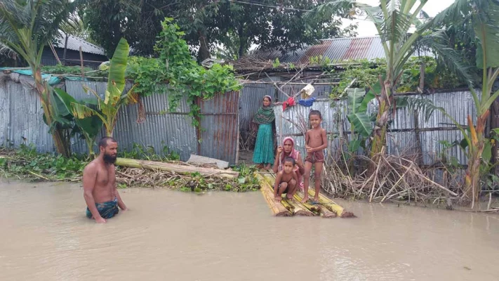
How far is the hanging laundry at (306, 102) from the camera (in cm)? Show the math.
Opposite edges: (298, 103), (315, 100)
Actual size: about 38.1 cm
Size in pixels = sqrt((315 - 298)^2 + (103 - 100)^2) = 17 px
Focal length: about 430 px
Depth = focal length * actual size / size in pixels = 430 * 38.1 / 17 = 963.7 cm
